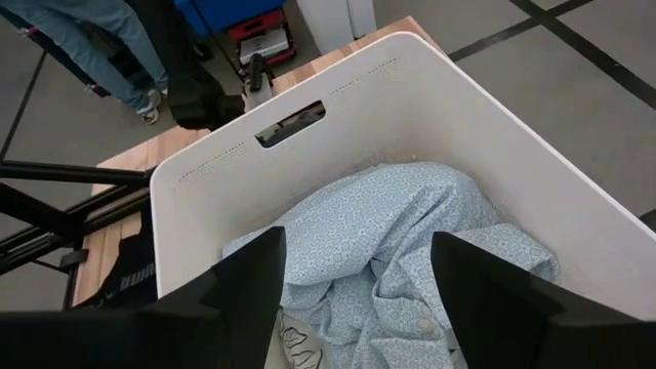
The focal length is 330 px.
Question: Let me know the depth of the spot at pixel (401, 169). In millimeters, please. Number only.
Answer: 298

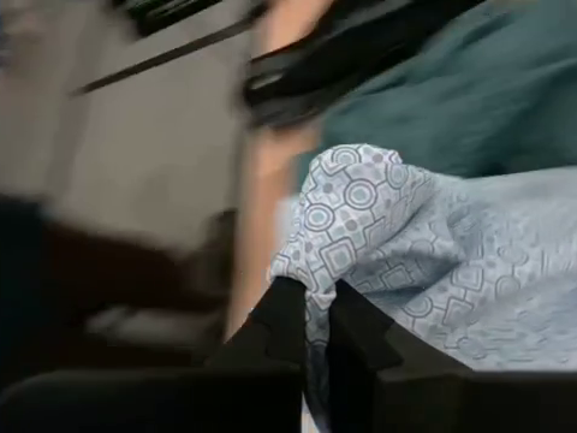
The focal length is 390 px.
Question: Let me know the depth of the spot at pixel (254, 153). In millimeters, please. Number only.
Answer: 469

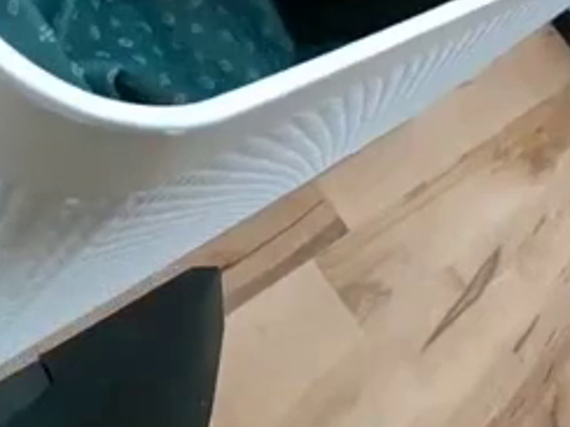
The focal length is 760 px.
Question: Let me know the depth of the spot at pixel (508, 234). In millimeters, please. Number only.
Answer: 462

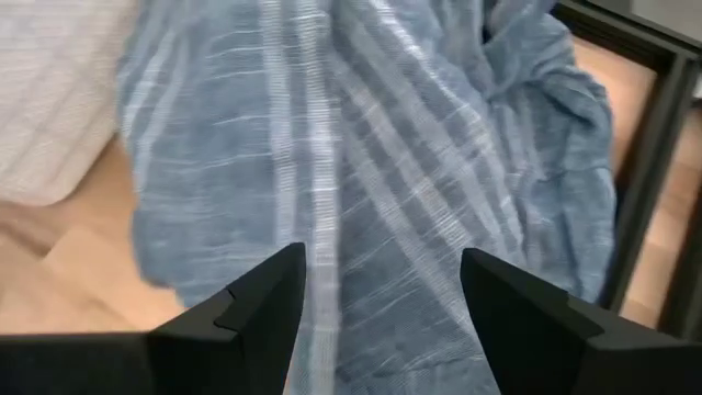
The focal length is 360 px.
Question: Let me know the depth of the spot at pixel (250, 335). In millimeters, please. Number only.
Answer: 62

